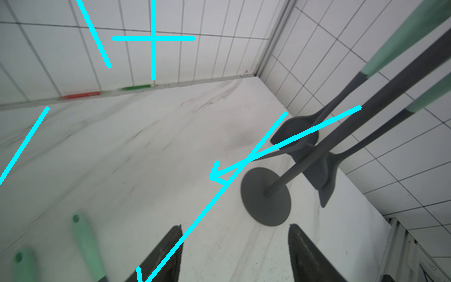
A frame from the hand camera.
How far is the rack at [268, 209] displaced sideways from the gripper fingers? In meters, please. 0.083m right
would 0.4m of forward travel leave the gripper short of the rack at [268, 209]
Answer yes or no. No
